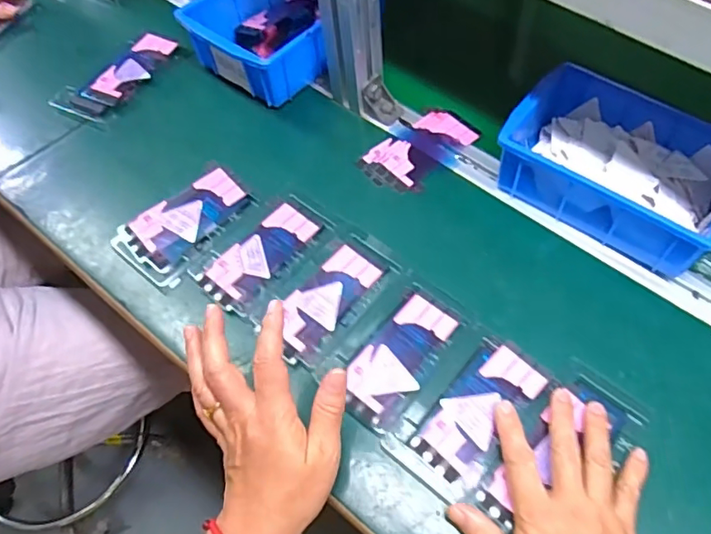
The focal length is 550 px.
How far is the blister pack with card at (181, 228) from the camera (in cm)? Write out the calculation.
Opposite edges: (228, 171), (137, 270)
Physical span ≈ 12.3 cm
Span in the image = √((228 − 137)² + (270 − 171)²) = 134 px
Depth = focal length × physical span ÷ span in the image = 550 × 12.3 ÷ 134 = 50.5 cm
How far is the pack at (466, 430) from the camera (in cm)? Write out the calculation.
Opposite edges: (521, 354), (415, 478)
Physical span ≈ 12.3 cm
Span in the image = √((521 − 415)² + (478 − 354)²) = 163 px
Depth = focal length × physical span ÷ span in the image = 550 × 12.3 ÷ 163 = 41.5 cm
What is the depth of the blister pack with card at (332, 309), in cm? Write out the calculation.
Opposite edges: (385, 245), (284, 358)
Physical span ≈ 12.8 cm
Span in the image = √((385 − 284)² + (358 − 245)²) = 152 px
Depth = focal length × physical span ÷ span in the image = 550 × 12.8 ÷ 152 = 46.3 cm
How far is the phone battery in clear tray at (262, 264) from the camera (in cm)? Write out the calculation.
Opposite edges: (307, 203), (213, 302)
Physical span ≈ 12.1 cm
Span in the image = √((307 − 213)² + (302 − 203)²) = 137 px
Depth = focal length × physical span ÷ span in the image = 550 × 12.1 ÷ 137 = 48.6 cm
